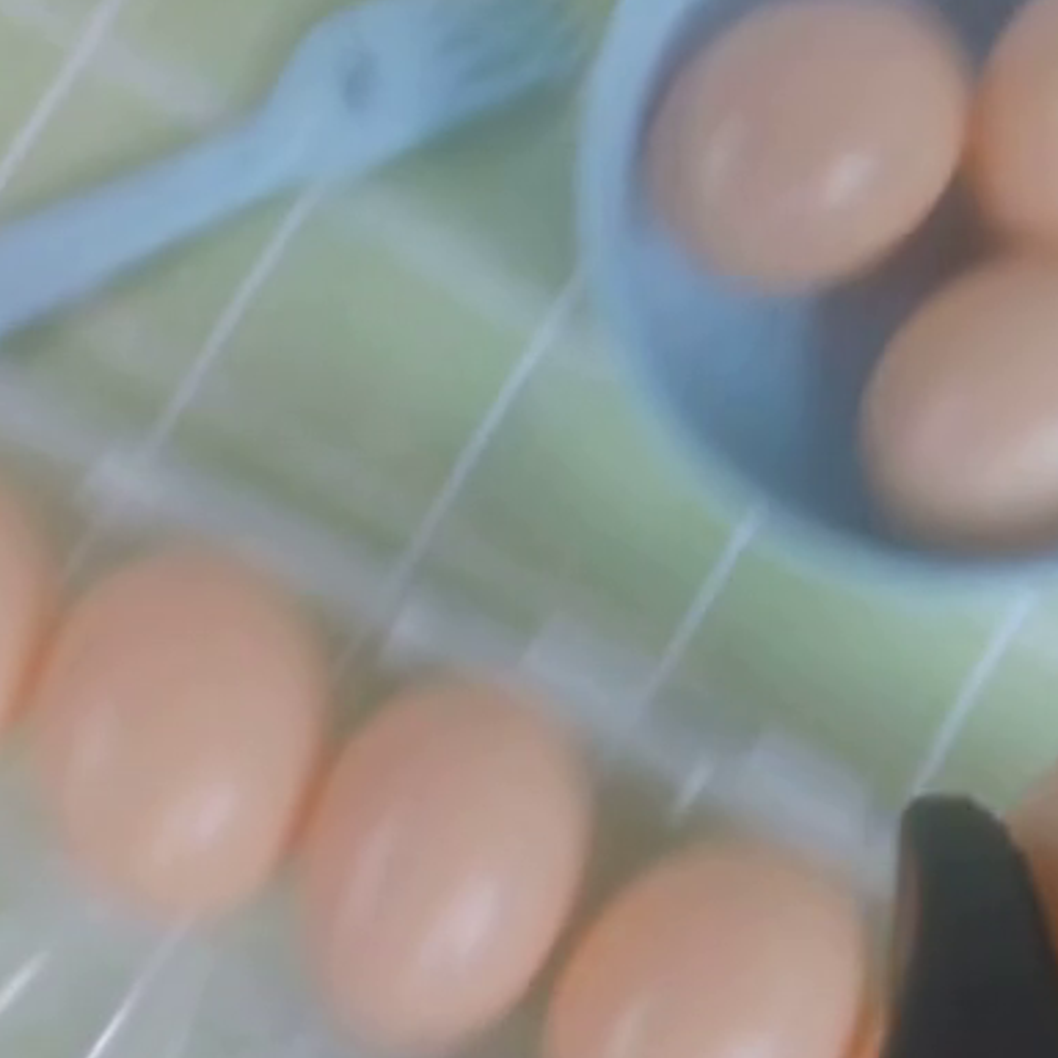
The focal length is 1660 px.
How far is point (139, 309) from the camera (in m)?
0.298
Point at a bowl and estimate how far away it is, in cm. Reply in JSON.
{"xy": [756, 376], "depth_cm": 27.3}
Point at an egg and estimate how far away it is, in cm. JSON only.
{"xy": [805, 141], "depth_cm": 25.9}
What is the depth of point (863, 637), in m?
0.291
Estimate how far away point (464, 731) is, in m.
0.249
